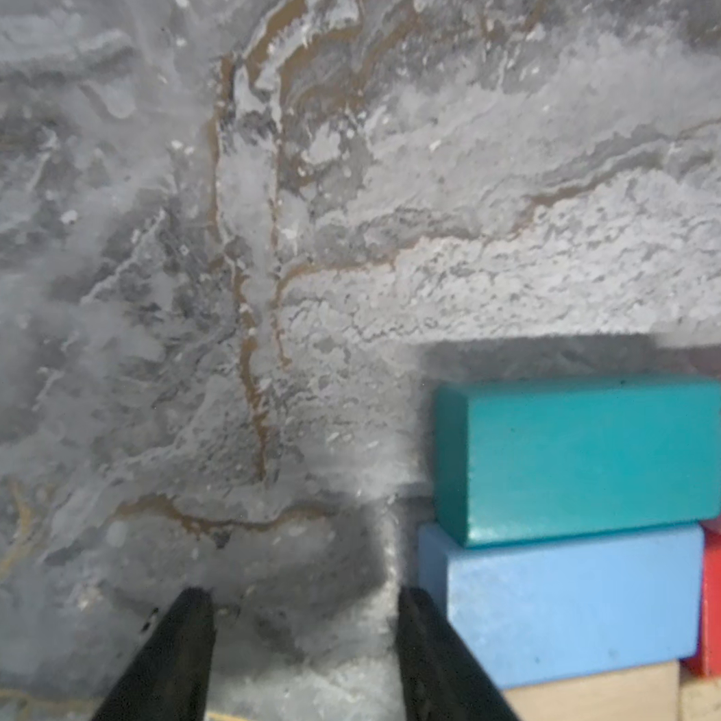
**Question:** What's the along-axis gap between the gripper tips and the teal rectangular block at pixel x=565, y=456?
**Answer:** 0.5 inches.

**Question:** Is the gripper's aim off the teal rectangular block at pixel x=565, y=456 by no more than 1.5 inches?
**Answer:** No.

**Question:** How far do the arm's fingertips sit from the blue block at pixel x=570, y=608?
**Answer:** 2.2 inches.

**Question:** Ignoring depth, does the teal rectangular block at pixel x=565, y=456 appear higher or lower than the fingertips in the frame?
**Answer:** Higher.

